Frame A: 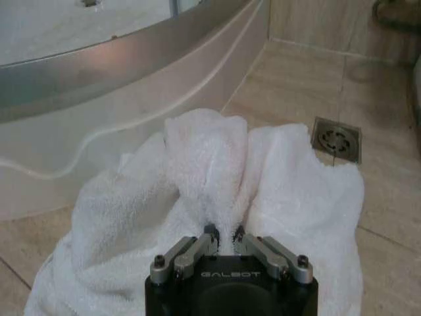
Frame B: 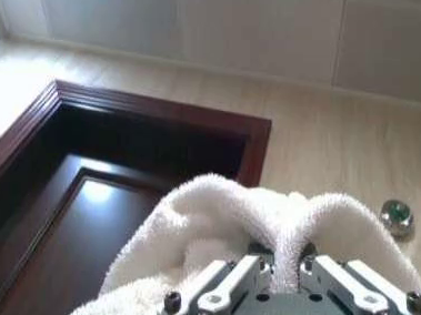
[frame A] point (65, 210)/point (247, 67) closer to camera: point (65, 210)
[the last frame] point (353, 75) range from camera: 1240 mm
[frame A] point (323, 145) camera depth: 434 mm
